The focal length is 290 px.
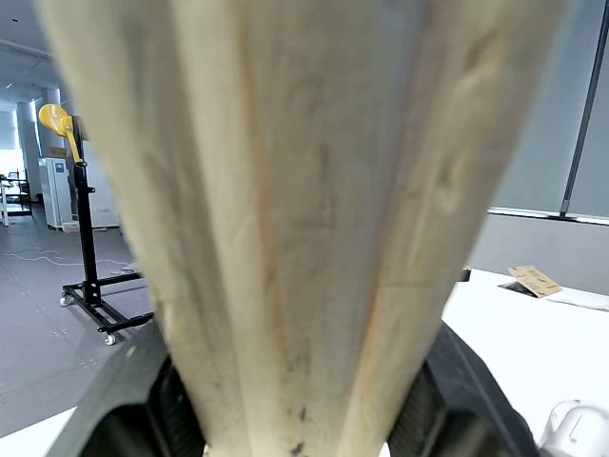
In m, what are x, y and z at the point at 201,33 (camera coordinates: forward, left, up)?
(0.037, 0.013, 0.028)

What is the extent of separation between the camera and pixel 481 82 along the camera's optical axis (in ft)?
0.133

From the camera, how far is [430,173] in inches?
1.70

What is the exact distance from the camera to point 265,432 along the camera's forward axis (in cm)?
6.6

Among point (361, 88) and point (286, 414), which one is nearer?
point (361, 88)

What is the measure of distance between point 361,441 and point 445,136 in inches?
2.65

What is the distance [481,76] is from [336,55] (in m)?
0.021

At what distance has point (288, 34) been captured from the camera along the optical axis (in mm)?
37

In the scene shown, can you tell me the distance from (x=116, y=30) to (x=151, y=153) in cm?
1.6

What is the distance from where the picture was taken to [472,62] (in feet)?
0.129

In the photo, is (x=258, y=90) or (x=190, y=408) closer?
(x=258, y=90)

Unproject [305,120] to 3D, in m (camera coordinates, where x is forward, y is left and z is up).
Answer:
(0.040, 0.000, 0.018)

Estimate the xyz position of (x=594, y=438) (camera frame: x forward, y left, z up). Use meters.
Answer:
(0.193, -0.200, -0.130)

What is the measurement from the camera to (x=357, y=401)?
63 millimetres

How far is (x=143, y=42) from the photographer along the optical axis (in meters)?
0.038

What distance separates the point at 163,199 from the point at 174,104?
0.014 metres

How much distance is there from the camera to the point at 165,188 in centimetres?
4.4

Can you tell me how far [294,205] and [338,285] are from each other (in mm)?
16

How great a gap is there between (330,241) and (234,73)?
2.7 cm

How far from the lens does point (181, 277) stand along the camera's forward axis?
0.050 m

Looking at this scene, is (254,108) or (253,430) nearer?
(254,108)
